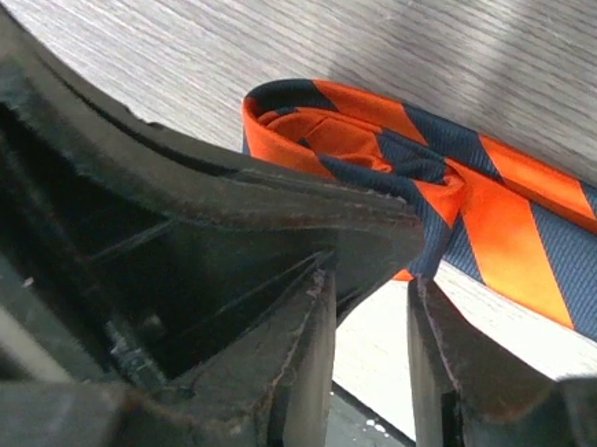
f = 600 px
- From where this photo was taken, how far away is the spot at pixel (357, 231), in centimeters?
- About 14.8 cm from the camera.
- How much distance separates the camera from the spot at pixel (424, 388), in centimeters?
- The spot at pixel (424, 388) sits about 9.1 cm away.
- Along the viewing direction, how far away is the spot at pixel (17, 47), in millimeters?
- About 89 mm.
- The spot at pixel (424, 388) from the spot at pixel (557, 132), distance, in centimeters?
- About 10.6 cm.
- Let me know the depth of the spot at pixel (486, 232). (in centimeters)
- The camera is 18.0 cm from the spot at pixel (486, 232).
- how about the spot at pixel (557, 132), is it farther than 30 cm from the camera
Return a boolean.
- False
